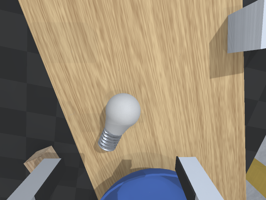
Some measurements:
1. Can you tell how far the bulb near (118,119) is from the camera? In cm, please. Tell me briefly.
Roughly 14.4 cm.
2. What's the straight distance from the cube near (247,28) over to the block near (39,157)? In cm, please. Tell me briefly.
~29.1 cm
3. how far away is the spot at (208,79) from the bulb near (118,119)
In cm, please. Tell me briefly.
Looks like 13.5 cm.
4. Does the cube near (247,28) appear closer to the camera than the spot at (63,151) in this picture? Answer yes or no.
yes
